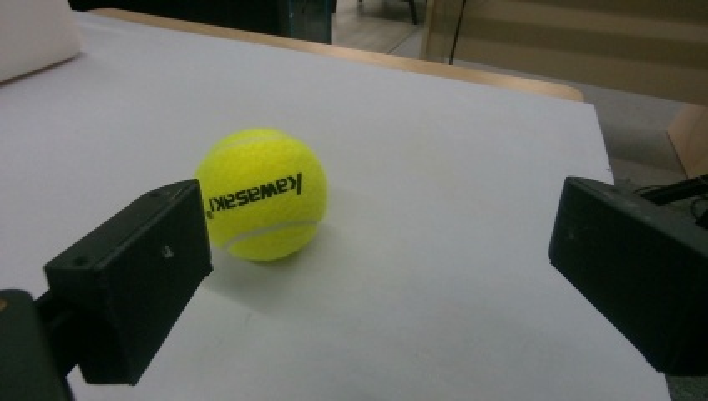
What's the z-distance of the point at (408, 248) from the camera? 8.0 in.
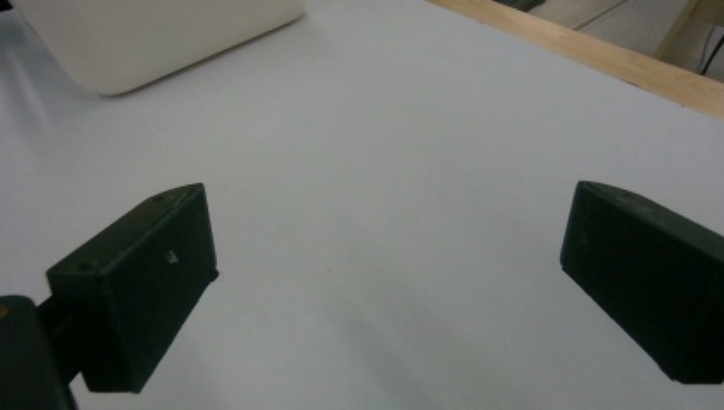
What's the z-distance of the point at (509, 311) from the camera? 7.5 in.
